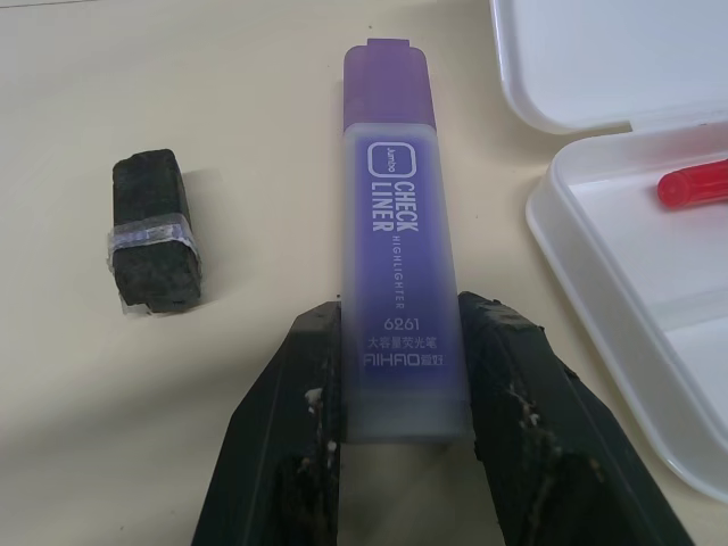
<question>between the spot at pixel (x=323, y=101) and the spot at pixel (x=647, y=281) which is further from camera</question>
<answer>It's the spot at pixel (x=323, y=101).</answer>
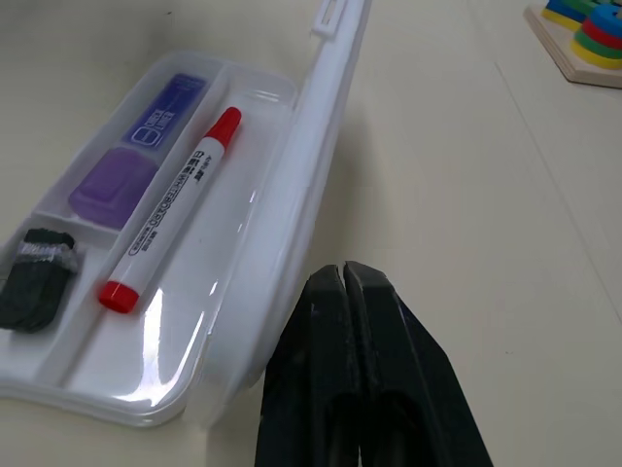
<question>between the red marker at (x=174, y=208) and the spot at pixel (x=128, y=99) which is further from camera</question>
<answer>It's the spot at pixel (x=128, y=99).</answer>
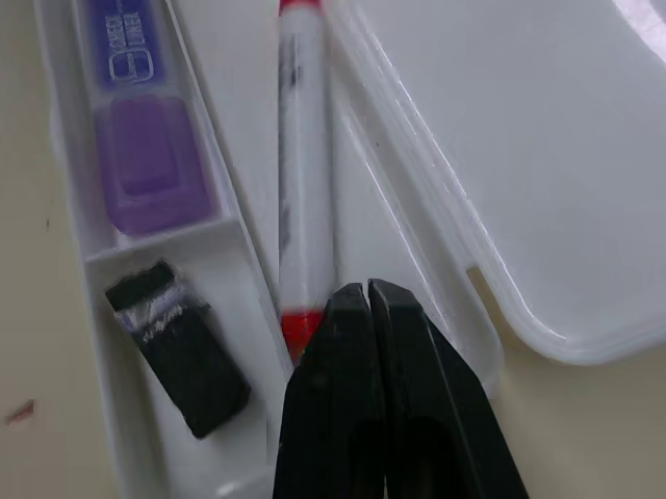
<question>between the spot at pixel (x=205, y=356) and the spot at pixel (x=420, y=312) which is further from camera</question>
<answer>It's the spot at pixel (x=205, y=356).</answer>
